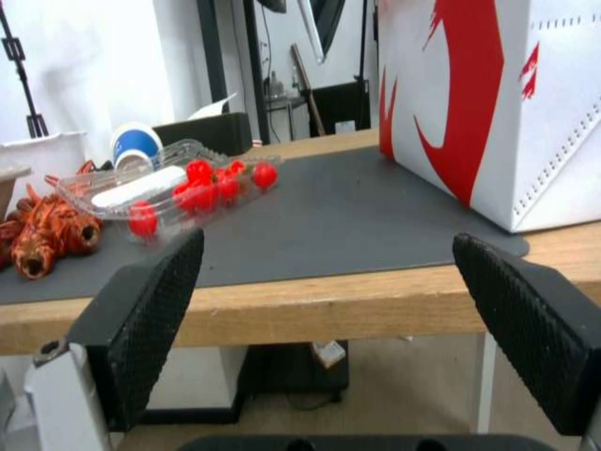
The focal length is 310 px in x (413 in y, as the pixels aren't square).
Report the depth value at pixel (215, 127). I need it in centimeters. Pixel (215, 127) has a depth from the camera of 73.9 cm.
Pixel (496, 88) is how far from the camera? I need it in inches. Seen from the camera, pixel (496, 88) lies at a depth of 7.9 in.
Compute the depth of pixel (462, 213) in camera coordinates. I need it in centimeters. Seen from the camera, pixel (462, 213) lies at a depth of 25.2 cm.
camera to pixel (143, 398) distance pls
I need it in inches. The camera is separated from pixel (143, 398) by 3.3 in.
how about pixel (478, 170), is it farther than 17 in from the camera nope
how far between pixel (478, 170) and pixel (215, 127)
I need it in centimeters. Taking depth into account, pixel (478, 170) and pixel (215, 127) are 63.5 cm apart.
